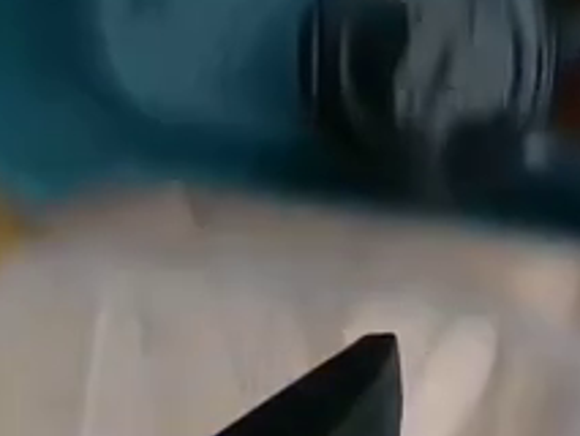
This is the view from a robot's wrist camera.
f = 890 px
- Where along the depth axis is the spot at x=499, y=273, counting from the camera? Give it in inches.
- About 10.2 inches.
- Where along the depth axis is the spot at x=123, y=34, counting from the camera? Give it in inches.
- About 9.8 inches.
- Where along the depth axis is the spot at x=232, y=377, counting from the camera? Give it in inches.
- About 10.5 inches.
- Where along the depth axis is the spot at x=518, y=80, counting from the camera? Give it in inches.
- About 5.8 inches.
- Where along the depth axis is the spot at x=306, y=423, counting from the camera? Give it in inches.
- About 3.2 inches.
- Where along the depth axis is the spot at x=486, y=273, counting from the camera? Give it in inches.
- About 10.2 inches.
